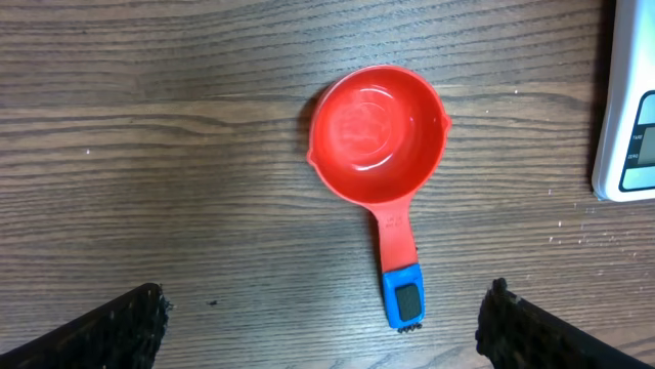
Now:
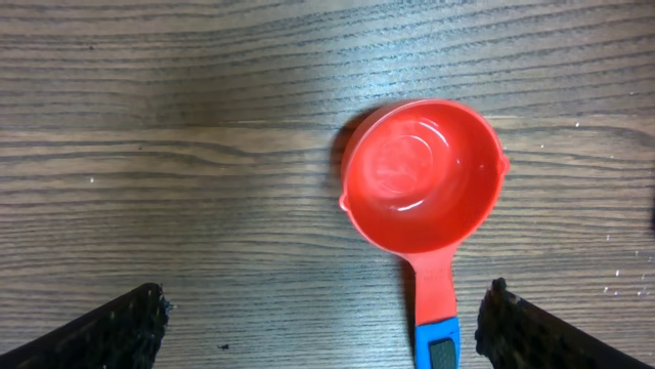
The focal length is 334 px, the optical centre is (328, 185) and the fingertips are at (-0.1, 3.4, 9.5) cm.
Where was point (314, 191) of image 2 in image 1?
[288, 156]
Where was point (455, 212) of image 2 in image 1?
[411, 167]
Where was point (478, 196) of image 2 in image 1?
[428, 149]
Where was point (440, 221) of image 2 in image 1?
[398, 175]
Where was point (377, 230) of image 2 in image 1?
[343, 184]
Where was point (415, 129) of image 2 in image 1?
[373, 97]
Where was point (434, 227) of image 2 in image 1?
[393, 180]
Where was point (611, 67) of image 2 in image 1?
[541, 40]
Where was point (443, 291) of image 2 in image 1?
[404, 238]
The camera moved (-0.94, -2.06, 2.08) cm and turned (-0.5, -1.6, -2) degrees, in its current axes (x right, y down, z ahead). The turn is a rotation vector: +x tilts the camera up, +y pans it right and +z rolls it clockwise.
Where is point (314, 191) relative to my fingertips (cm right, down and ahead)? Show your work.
Match in image 1: (288, 156)
Lens distortion: small
Corrected for the turn = (288, 156) rotated by (0.5, 1.6, 2) degrees = (298, 152)
Shift in y = 152 - 191 = -39 px
Pixels from centre = 152 - 185 = -33 px
Depth = (focal length × move down - pixels from centre × move ahead) / shift = (334 × (-2.06) - (-33) × 2.08) / (-39) = (-688.04 - (-68.64)) / (-39) = -619.4 / (-39) = 15.9 cm
Right of the camera = (x - centre x) × depth / focal length = (314 - 328) × 15.9 / 334 = -0.7 cm
Down from the camera = (y - centre y) × depth / focal length = (191 - 185) × 15.9 / 334 = 0.3 cm
Offset = (right, down, depth) - fingertips = (-0.7, 0.3, 15.9) - (-0.1, 3.4, 9.5) = (-0.6, -3.1, 6.4) cm
Would closing now pinch that exact spot? no
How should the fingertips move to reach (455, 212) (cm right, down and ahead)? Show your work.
Match in image 1: (411, 167)
Lens distortion: small
Corrected for the turn = (411, 167) rotated by (0.5, 1.6, 2) degrees = (422, 167)
Shift in y = 167 - 212 = -45 px
Pixels from centre = 167 - 185 = -18 px
Depth = (focal length × move down - pixels from centre × move ahead) / shift = (334 × (-2.06) - (-18) × 2.08) / (-45) = (-688.04 - (-37.44)) / (-45) = -650.6 / (-45) = 14.5 cm
Right of the camera = (x - centre x) × depth / focal length = (455 - 328) × 14.5 / 334 = 5.5 cm
Down from the camera = (y - centre y) × depth / focal length = (212 - 185) × 14.5 / 334 = 1.2 cm
Offset = (right, down, depth) - fingertips = (5.5, 1.2, 14.5) - (-0.1, 3.4, 9.5) = (5.6, -2.2, 5.0) cm
Would closing now pinch that exact spot? no
